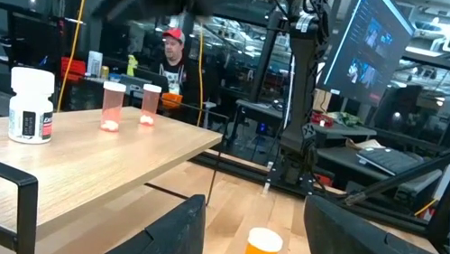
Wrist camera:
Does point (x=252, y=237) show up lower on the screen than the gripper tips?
yes

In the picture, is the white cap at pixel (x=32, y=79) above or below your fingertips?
above

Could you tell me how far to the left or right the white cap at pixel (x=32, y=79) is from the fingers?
0.191 m to the left

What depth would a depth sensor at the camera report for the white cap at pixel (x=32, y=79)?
0.264 m

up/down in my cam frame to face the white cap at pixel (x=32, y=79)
up

